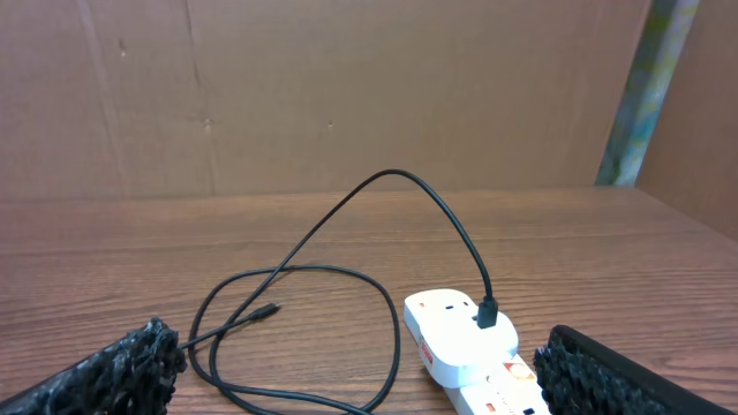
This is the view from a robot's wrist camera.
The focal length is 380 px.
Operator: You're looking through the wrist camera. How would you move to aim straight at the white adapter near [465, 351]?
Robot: Right by 6.9 centimetres / down by 13.1 centimetres
